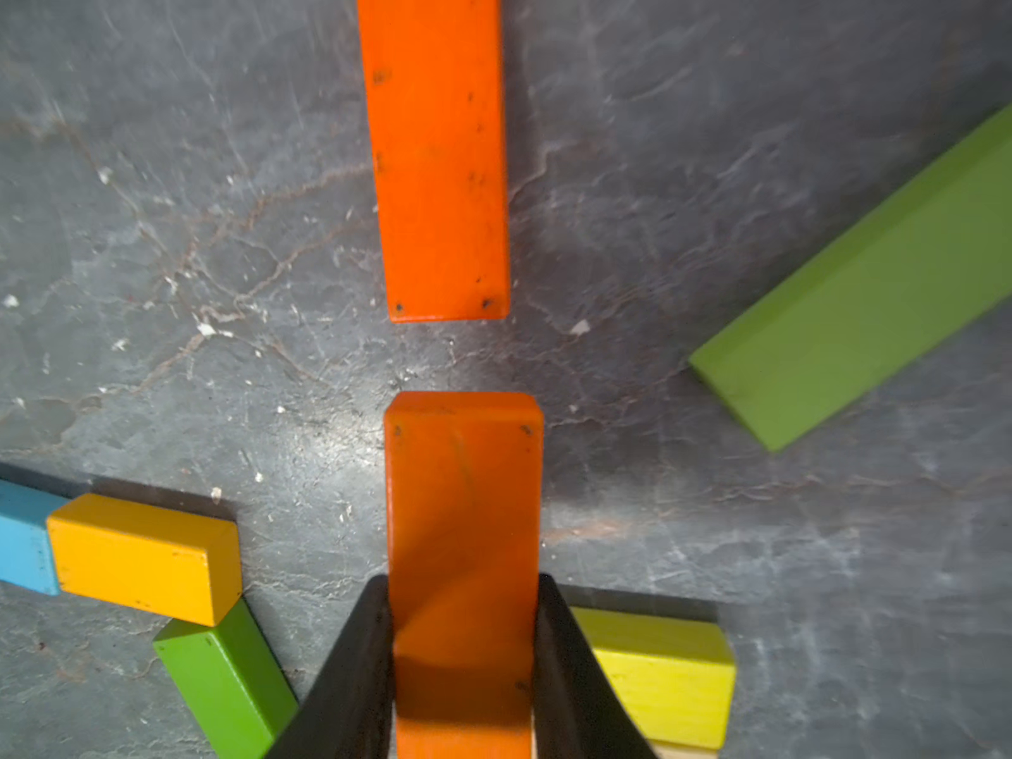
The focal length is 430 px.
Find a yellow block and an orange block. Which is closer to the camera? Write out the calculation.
Yellow block: pixel (144, 557), depth ≈ 14.0 cm
Orange block: pixel (431, 43), depth ≈ 9.0 cm
Compare the depths: 9.0 < 14.0
Closer to the camera: orange block
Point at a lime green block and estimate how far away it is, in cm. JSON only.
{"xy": [823, 333], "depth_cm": 9.1}
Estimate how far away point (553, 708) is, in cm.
7.0
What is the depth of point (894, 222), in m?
0.085
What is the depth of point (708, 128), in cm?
9.6
